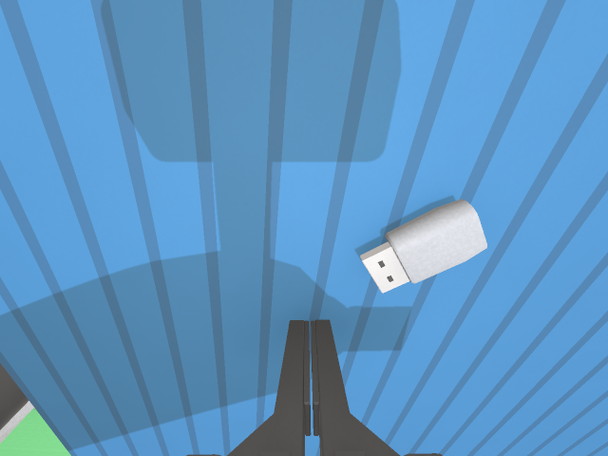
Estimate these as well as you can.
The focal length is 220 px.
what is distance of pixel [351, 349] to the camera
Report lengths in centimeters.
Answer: Close to 8.9 cm.
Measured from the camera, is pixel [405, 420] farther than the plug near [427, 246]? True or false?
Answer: true
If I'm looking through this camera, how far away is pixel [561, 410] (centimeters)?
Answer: Approximately 10.9 cm.
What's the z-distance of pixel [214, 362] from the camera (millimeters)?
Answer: 92 mm from the camera.
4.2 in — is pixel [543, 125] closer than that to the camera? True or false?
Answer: true
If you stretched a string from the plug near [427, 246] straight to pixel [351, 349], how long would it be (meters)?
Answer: Estimated: 0.055 m.
